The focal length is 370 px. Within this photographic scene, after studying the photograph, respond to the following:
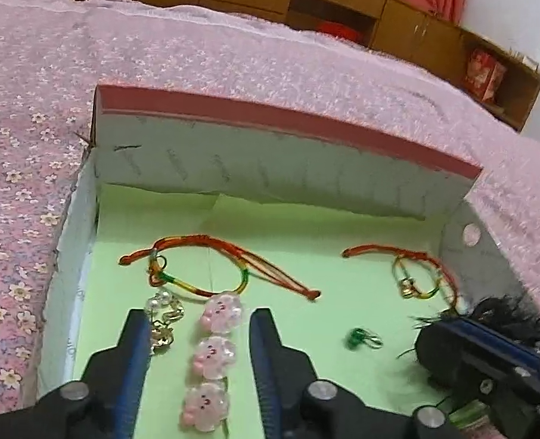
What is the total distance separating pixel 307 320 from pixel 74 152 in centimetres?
19.8

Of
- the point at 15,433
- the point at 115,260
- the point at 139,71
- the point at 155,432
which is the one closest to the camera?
the point at 15,433

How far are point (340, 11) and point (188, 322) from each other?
7.750 feet

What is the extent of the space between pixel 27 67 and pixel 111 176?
241mm

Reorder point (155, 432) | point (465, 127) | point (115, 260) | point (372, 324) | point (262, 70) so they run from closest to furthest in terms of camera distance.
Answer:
1. point (155, 432)
2. point (115, 260)
3. point (372, 324)
4. point (262, 70)
5. point (465, 127)

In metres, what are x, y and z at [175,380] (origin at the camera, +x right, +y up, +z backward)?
(-0.039, -0.070, -0.144)

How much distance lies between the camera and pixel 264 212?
228 mm

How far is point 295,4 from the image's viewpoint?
6.478 ft

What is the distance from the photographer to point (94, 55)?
0.35m

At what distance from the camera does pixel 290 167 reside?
0.722 feet

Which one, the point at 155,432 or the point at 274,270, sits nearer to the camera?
the point at 155,432

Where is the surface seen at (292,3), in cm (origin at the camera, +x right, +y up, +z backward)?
(19.4, 130.6, -196.2)

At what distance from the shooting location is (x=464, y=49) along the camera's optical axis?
188.4 cm

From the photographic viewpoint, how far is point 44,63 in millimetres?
318

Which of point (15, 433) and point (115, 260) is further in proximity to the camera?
point (115, 260)

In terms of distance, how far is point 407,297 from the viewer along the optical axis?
0.23 m

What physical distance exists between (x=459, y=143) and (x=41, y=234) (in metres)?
0.50

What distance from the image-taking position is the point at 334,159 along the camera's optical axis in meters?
0.22

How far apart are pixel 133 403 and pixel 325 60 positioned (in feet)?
2.68

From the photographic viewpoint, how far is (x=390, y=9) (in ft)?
6.41

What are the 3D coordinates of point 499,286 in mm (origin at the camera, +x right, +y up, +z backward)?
(175, -46, -234)

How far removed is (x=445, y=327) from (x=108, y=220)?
0.644ft

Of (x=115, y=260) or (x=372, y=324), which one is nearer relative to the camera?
(x=115, y=260)
